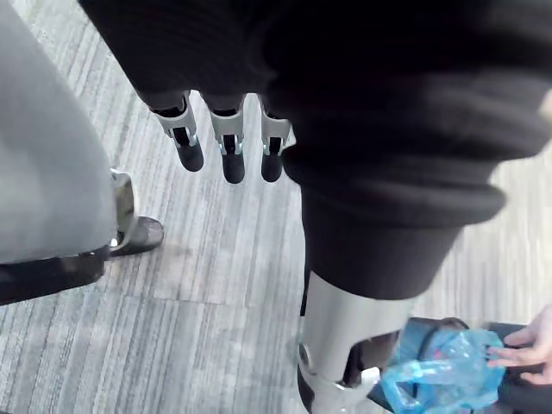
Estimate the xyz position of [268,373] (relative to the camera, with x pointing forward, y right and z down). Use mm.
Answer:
(561, -31, 338)

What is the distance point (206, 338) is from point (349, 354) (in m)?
0.518

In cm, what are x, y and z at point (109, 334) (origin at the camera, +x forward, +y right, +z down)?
(45.8, -30.2, 20.8)

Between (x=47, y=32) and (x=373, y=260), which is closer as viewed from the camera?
(x=373, y=260)

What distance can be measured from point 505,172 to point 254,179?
116.0 centimetres

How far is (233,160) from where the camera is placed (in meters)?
0.170

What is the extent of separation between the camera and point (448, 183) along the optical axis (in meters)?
0.054

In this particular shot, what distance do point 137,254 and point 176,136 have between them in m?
0.425

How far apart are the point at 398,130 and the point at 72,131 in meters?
0.179

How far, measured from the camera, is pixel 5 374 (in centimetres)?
39.1

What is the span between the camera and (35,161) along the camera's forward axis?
0.427ft

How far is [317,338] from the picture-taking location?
79mm

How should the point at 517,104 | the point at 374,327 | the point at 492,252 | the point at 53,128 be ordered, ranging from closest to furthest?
the point at 517,104, the point at 374,327, the point at 53,128, the point at 492,252

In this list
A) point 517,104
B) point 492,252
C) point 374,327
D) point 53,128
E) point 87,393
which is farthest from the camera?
point 492,252

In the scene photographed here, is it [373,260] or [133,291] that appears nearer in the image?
[373,260]

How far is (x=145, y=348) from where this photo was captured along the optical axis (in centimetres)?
47.8

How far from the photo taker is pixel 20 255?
0.421 feet

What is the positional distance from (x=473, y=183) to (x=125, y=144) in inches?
22.11

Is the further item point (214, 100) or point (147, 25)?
point (214, 100)

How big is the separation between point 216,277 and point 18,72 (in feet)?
1.522

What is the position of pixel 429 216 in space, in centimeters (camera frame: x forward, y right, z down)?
(5.5, 3.1, 0.0)

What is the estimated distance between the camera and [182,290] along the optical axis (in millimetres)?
514

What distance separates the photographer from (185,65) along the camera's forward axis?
71 millimetres
